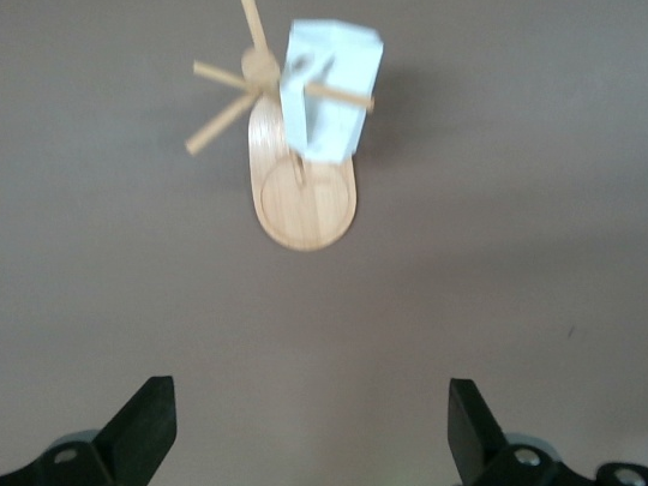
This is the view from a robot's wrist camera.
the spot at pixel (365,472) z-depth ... 71.4 cm
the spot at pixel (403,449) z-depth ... 70.4 cm
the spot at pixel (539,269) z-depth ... 64.6 cm
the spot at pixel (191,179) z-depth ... 64.3 cm
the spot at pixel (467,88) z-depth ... 60.6 cm
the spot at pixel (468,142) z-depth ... 61.9 cm
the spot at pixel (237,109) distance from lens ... 38.3 cm
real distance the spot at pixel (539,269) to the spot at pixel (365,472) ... 40.1 cm
